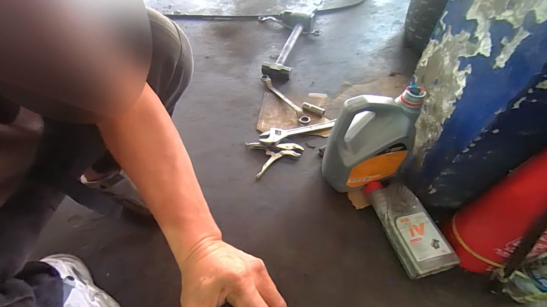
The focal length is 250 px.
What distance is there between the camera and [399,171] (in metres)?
0.73

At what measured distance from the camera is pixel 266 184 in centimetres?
71.3

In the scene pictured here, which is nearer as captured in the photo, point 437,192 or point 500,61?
point 500,61

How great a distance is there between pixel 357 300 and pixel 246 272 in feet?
1.23

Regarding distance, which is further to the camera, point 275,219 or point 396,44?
point 396,44

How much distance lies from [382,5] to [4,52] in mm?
1550

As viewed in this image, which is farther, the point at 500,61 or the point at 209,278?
the point at 500,61

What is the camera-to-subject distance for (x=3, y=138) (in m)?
0.22

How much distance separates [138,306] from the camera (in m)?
0.54

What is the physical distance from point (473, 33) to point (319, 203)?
1.559ft

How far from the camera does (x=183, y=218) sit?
306mm

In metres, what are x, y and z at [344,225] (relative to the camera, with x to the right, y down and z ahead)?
(0.179, 0.182, 0.633)

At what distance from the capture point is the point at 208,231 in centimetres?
32.3

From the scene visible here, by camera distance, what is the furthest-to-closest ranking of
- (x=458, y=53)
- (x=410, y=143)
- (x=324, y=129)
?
1. (x=324, y=129)
2. (x=410, y=143)
3. (x=458, y=53)

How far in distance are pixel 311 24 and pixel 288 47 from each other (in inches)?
10.50

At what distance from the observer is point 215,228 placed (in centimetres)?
33.4

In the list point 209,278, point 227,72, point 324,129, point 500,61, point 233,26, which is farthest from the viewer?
point 233,26

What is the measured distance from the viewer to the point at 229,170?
74.6 cm

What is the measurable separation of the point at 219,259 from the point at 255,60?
970mm

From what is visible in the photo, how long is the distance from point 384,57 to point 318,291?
3.196ft

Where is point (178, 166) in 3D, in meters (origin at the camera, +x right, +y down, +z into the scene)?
(-0.121, 0.017, 0.322)

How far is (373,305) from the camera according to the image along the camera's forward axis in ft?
1.70

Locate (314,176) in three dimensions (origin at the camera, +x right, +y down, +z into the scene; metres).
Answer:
(0.118, 0.065, 0.720)
